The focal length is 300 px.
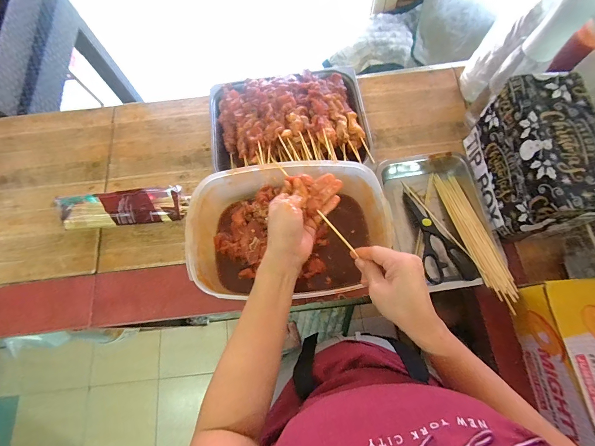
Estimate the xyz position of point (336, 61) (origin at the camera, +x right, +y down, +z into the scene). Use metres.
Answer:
(0.149, -0.613, 1.121)

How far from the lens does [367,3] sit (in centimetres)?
114.9

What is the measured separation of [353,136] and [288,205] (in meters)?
0.299

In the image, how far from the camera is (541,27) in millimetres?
447

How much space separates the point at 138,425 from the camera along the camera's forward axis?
1213 mm

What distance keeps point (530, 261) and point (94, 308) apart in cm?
81.8

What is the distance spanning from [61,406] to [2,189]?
1.052 metres

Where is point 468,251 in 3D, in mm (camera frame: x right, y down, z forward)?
(305, 50, 528)

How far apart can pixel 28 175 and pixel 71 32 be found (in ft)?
2.117

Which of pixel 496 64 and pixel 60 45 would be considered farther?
pixel 60 45

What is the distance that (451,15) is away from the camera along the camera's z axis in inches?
40.50

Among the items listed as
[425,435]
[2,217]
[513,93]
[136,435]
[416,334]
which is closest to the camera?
[425,435]

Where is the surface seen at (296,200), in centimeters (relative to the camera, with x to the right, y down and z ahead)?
(-0.2, -3.0, 39.1)

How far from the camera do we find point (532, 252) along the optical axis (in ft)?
1.828

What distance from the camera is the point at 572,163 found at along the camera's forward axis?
422 millimetres

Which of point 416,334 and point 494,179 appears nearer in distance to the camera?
point 416,334

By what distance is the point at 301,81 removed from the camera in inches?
23.76

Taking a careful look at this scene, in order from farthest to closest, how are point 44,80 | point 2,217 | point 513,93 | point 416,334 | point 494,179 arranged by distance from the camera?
point 44,80
point 2,217
point 494,179
point 513,93
point 416,334

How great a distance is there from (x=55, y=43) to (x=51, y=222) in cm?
68.0

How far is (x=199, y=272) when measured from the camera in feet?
1.516

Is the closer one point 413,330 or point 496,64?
point 413,330

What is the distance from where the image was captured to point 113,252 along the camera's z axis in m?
0.582

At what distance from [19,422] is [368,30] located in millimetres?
2044
